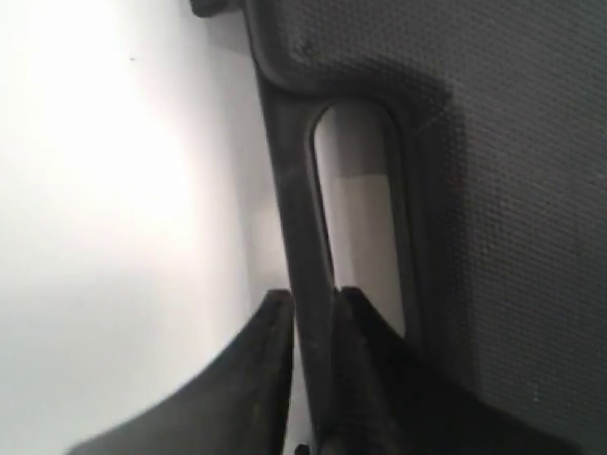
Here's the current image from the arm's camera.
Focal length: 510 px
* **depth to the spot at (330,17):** 113 millimeters.
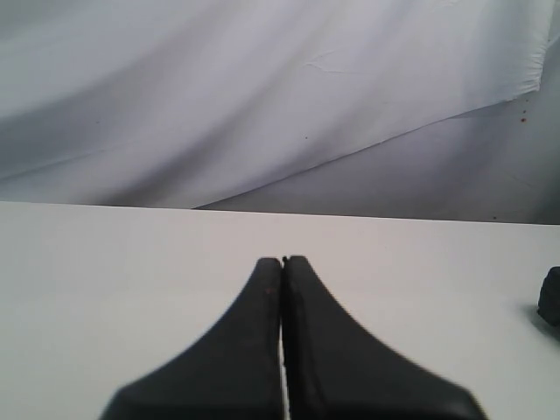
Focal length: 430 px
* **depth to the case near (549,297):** 464 millimeters.
